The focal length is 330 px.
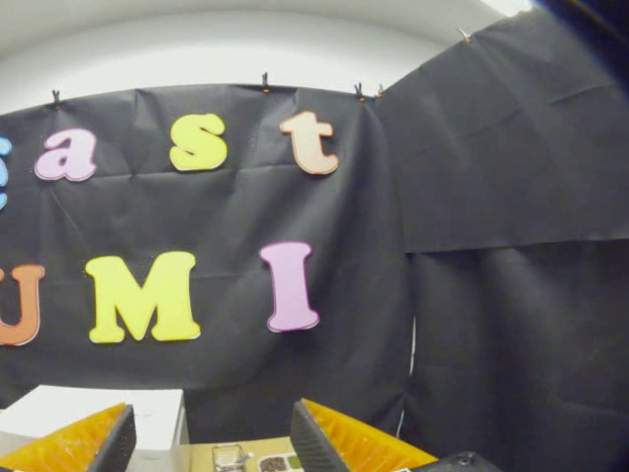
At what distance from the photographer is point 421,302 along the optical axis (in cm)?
108.4

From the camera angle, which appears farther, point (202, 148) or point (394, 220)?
point (394, 220)

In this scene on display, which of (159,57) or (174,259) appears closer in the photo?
(174,259)

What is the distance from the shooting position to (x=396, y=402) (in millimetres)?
1056

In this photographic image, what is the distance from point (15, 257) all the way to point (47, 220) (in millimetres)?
188

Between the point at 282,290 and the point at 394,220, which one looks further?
the point at 394,220

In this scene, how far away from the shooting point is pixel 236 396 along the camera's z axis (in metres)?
0.87

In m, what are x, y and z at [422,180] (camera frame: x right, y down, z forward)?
(0.394, -0.225, 1.065)

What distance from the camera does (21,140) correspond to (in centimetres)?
73.5

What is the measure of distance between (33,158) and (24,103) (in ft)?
1.24

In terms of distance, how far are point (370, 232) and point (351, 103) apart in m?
0.62

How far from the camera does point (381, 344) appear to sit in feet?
3.47

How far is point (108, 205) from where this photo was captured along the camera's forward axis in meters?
0.86

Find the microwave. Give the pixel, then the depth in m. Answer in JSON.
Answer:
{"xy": [148, 445], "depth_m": 0.368}

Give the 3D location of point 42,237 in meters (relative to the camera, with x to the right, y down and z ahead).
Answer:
(-0.859, -0.029, 0.747)

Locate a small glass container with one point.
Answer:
[230,465]

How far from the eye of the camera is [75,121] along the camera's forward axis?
0.86m

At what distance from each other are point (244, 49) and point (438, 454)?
1.99 meters

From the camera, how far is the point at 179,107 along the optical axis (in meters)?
1.01
